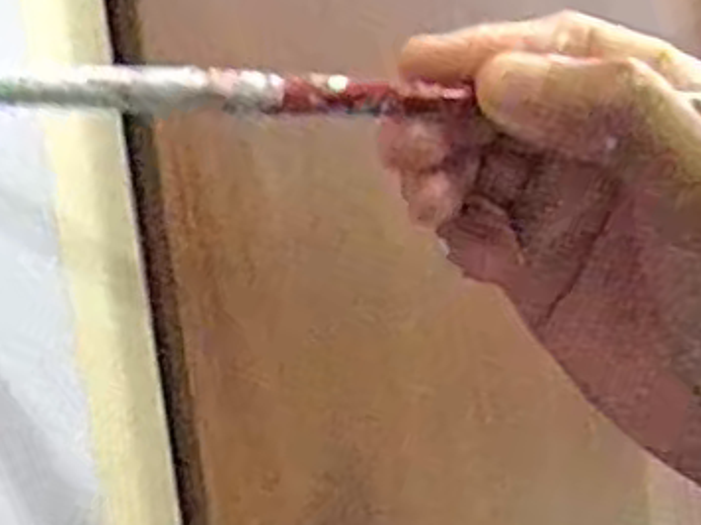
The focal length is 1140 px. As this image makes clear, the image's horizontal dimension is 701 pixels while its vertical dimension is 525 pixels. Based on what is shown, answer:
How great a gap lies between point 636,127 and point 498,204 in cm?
6.5

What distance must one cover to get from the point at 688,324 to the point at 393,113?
8.3 centimetres

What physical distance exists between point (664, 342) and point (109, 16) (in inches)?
5.96

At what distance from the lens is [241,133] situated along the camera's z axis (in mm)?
295

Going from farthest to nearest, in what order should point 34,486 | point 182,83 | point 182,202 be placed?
1. point 182,202
2. point 34,486
3. point 182,83

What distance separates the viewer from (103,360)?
27.2 centimetres

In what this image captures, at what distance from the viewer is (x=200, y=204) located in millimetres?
287

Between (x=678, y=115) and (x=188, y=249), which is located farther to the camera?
(x=188, y=249)

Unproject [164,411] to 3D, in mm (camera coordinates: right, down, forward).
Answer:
(-47, 38, 290)

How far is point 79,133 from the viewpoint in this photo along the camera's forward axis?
0.265 m

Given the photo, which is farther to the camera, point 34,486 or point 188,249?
point 188,249

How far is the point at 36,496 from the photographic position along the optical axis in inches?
10.12

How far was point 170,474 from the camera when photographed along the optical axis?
0.957ft

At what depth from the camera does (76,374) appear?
0.266 m

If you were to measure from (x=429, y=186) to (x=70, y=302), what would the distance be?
0.287ft

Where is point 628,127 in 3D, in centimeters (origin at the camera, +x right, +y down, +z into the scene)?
(5.8, -2.8, 23.6)

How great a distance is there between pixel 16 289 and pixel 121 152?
0.134ft

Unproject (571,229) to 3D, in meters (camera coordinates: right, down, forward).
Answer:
(0.058, -0.009, 0.296)

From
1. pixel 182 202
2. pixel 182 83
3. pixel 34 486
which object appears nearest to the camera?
pixel 182 83

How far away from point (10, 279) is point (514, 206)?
126mm

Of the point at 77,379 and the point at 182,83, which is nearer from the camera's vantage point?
the point at 182,83

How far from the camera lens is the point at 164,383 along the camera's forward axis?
290 millimetres

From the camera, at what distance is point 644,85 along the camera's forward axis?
233mm
